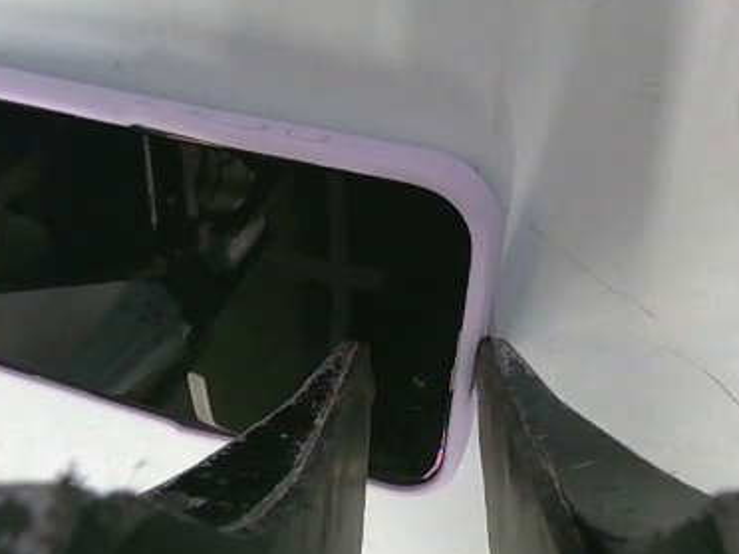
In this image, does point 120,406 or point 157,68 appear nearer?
point 157,68

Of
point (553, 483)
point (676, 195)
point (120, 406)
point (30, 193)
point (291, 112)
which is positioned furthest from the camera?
point (120, 406)

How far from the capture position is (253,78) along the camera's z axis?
148 millimetres

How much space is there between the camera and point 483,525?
181mm

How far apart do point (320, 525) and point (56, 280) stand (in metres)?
0.124

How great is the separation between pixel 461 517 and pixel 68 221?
11.0 cm

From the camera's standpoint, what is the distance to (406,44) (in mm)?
134

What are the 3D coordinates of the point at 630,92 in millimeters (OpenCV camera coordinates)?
(42, -30, 123)

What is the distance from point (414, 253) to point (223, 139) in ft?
0.137

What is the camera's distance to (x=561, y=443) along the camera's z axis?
0.298 feet

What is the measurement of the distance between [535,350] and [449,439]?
1.08 inches

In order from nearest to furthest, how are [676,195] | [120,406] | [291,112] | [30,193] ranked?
[676,195] → [291,112] → [30,193] → [120,406]

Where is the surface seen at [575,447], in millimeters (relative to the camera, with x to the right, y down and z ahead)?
(24, 20, 90)

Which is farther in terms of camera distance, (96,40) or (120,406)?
(120,406)

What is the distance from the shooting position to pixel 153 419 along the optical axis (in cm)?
20.7

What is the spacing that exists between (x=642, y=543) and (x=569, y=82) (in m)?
0.097

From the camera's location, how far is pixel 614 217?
13.4 cm

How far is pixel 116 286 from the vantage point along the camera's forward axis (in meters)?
0.178

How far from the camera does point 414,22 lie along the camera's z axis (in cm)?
13.1

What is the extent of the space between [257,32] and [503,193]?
0.054 meters

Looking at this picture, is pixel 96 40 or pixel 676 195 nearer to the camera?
pixel 676 195

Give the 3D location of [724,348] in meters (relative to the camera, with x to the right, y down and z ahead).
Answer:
(0.064, 0.013, 0.138)

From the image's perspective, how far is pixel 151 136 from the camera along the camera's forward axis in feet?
0.506
